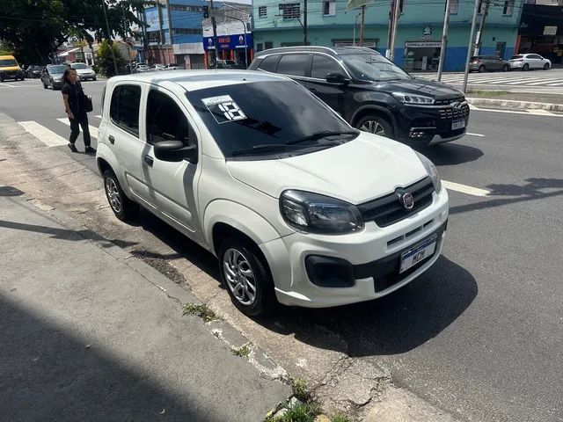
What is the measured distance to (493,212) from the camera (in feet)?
16.3

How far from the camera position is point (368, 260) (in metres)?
2.63

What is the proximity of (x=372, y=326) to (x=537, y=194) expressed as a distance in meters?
3.73

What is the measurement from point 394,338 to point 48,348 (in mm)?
2413

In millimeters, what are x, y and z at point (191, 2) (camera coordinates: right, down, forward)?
(-15366, -35604, 70688)

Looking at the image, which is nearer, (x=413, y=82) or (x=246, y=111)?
(x=246, y=111)

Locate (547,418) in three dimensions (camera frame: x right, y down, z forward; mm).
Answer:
(1462, 1143, 2279)

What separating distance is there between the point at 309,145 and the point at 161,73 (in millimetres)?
1950

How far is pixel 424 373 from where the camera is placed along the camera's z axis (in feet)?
8.70

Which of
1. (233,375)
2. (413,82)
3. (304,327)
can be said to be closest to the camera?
(233,375)

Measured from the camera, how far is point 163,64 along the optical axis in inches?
2361

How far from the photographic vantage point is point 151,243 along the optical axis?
4637mm

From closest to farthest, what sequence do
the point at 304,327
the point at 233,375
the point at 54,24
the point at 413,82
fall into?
the point at 233,375, the point at 304,327, the point at 413,82, the point at 54,24

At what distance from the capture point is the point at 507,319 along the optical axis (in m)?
3.09

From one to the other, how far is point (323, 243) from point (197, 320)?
1219mm

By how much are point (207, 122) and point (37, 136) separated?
954 cm

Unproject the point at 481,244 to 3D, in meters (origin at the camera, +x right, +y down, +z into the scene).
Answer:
(2.03, 0.34, 4.20)

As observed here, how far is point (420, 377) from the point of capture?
262cm

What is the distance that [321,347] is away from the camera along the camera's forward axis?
9.54ft

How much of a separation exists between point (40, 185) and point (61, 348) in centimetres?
487

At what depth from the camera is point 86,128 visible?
8.85 metres

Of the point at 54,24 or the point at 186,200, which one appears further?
the point at 54,24

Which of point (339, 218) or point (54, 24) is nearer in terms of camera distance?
point (339, 218)
